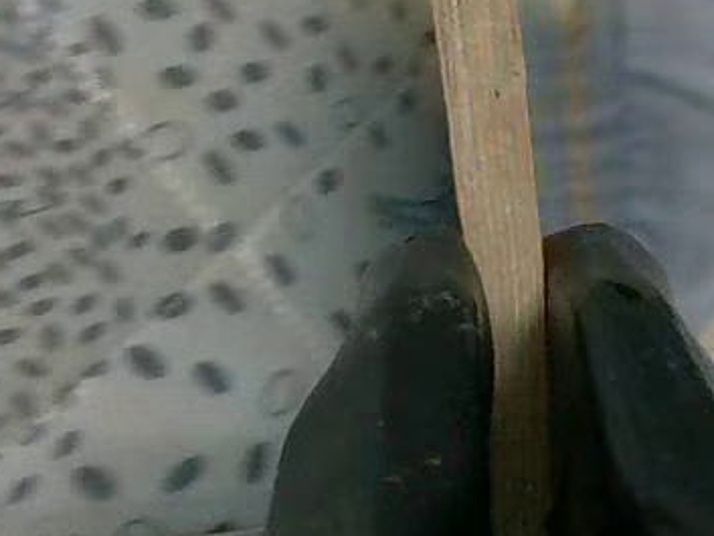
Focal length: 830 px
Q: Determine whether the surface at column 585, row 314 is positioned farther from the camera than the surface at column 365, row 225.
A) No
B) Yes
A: A) No
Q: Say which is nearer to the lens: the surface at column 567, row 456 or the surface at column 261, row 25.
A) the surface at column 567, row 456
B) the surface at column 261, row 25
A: A) the surface at column 567, row 456
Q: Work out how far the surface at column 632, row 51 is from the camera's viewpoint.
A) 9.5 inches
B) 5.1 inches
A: A) 9.5 inches
